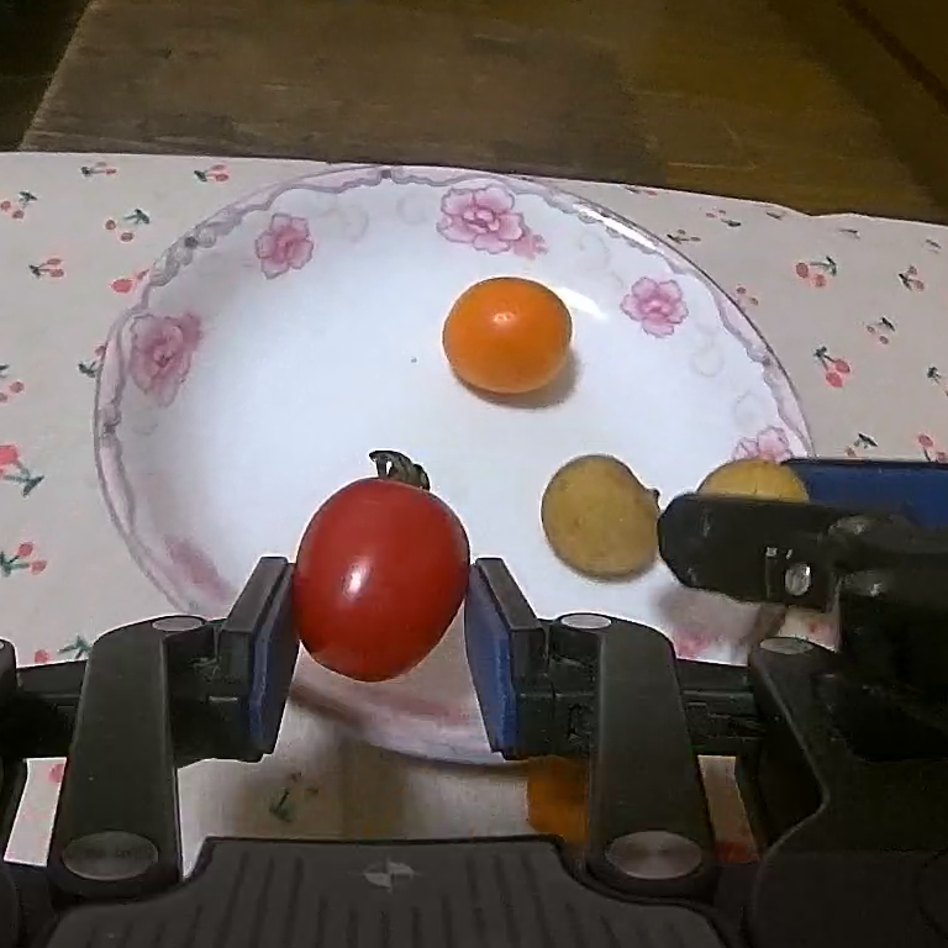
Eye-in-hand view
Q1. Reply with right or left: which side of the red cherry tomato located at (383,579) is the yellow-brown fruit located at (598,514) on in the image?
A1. right

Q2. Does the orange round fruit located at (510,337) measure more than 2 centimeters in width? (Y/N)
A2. Y.

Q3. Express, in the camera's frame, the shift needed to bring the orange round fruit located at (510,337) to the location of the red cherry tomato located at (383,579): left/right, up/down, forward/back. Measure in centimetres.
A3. 3.4 to the left, 4.1 down, 10.9 back

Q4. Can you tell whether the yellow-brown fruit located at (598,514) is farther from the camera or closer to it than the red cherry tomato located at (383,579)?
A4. farther

